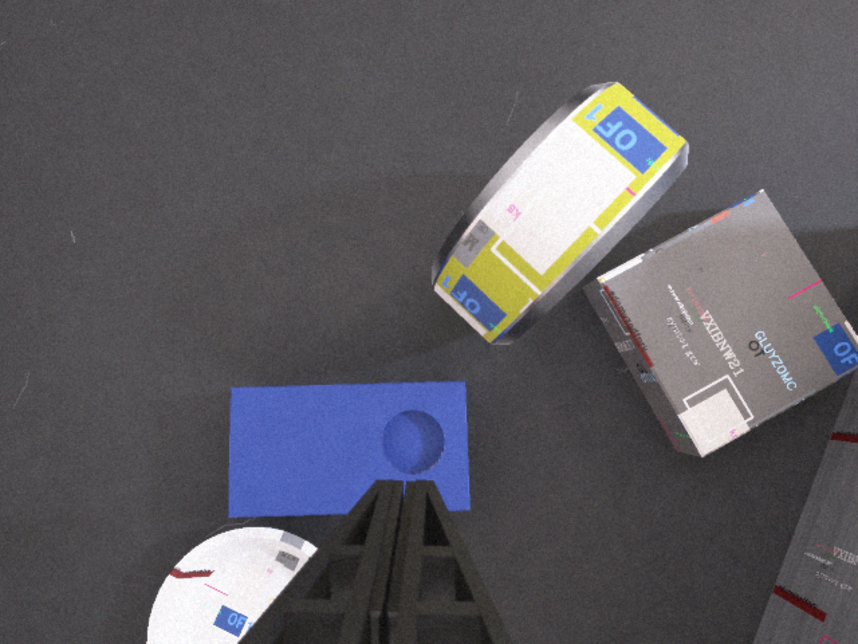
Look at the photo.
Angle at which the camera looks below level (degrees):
83
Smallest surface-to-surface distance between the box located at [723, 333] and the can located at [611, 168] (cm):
0.7
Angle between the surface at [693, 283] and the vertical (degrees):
90
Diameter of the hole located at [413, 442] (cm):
2.2
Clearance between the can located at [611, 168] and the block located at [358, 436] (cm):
1.7
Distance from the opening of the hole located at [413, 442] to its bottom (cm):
0.5
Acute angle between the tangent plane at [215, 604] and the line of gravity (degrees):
90
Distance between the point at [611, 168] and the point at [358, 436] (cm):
11.6
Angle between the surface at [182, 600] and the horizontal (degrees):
58
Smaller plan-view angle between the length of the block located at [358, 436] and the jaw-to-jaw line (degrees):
2
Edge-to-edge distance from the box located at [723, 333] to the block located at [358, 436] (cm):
6.1
